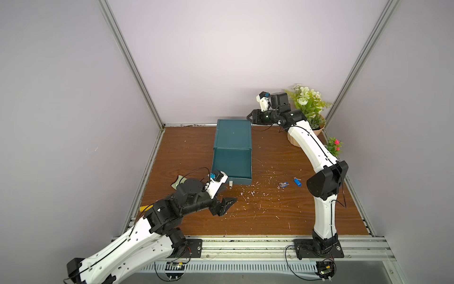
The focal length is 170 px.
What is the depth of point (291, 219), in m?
0.830
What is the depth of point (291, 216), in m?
0.843
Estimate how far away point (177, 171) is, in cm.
100.9
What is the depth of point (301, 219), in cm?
83.0
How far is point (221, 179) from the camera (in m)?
0.581
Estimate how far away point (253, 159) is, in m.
1.047
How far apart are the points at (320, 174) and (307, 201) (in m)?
0.447
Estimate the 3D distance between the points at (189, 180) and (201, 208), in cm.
11.2
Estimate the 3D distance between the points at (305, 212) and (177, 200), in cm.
65.3
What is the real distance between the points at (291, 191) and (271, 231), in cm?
23.5
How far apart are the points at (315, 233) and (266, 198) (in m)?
0.276
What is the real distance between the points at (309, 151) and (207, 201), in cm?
37.6
